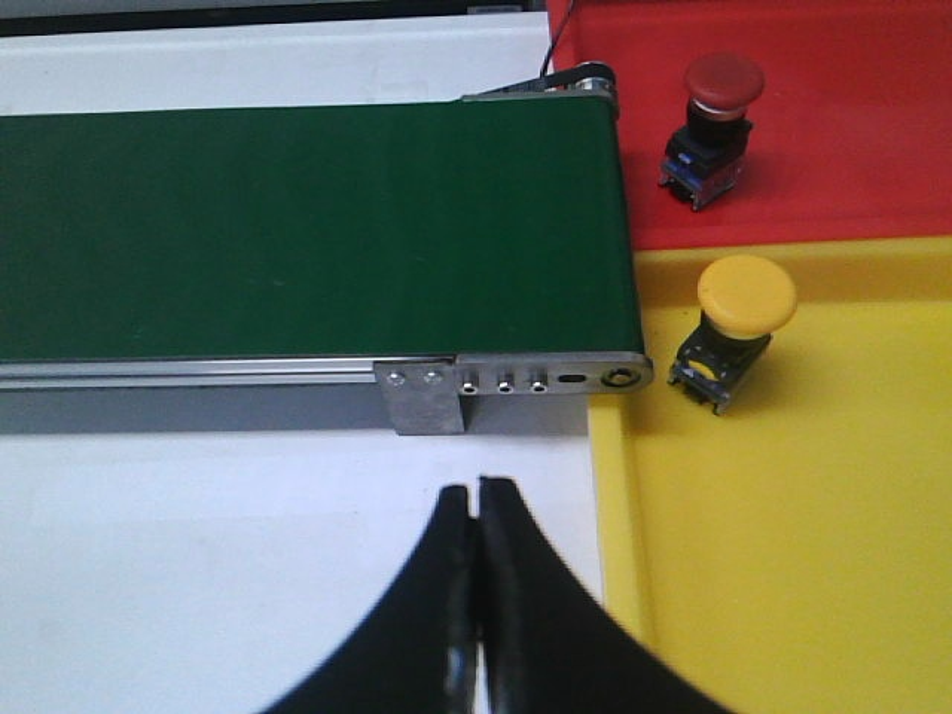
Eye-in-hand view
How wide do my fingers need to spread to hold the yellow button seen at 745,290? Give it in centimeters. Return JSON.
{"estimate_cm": 3.7}
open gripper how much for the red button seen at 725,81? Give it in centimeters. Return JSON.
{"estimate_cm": 3.7}
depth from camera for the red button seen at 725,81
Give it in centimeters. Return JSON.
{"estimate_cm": 36.1}
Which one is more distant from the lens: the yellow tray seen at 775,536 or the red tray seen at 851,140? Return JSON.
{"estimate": "red tray"}
